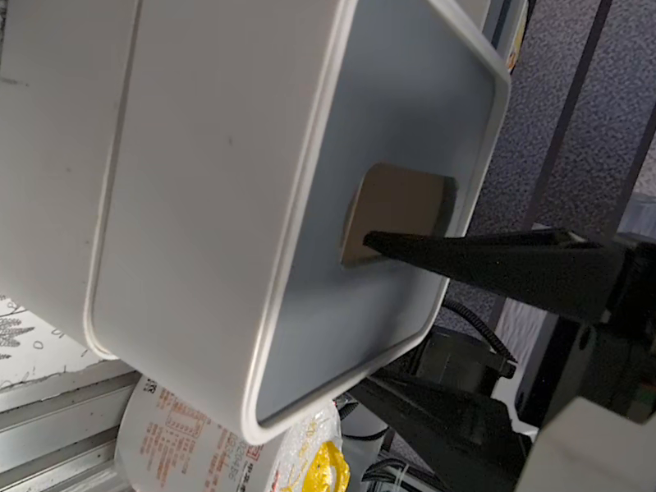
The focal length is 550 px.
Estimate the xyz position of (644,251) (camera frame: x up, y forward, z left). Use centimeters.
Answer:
(-0.2, 17.9, -8.9)

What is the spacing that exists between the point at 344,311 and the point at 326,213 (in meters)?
0.045

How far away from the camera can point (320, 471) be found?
293 mm

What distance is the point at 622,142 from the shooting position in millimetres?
764

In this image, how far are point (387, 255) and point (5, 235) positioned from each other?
127 millimetres

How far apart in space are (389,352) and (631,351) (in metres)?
0.082

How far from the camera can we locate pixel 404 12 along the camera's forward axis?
0.468 feet

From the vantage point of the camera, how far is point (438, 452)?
0.194 metres

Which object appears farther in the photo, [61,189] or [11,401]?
[11,401]

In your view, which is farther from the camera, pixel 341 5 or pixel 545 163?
pixel 545 163

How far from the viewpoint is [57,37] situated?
154 millimetres

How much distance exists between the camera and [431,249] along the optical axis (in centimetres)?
19.3

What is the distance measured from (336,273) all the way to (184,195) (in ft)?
0.156

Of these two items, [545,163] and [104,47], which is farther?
[545,163]

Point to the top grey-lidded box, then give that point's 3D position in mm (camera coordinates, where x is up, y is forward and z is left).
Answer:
(223,164), at (18, 130, 25)

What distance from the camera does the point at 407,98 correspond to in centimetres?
16.5

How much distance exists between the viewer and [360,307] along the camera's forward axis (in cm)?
18.6

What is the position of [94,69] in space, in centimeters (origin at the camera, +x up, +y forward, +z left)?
(4.7, 14.8, 6.6)
